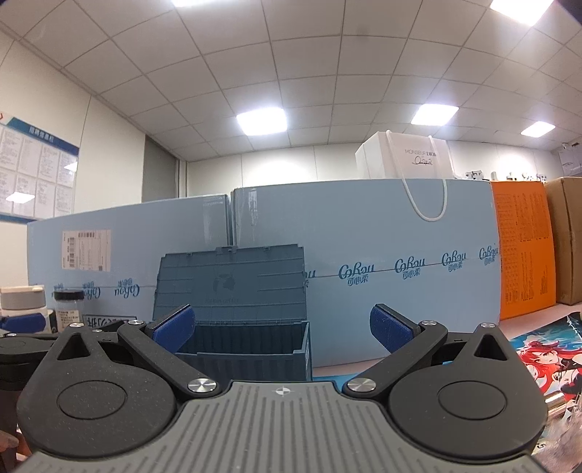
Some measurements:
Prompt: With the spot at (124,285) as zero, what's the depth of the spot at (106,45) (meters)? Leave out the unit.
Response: 1.00

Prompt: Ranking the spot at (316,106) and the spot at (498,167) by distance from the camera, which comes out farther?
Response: spot at (498,167)

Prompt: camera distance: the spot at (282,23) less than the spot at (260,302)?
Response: nope

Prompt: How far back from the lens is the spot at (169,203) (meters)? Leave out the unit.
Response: 0.41

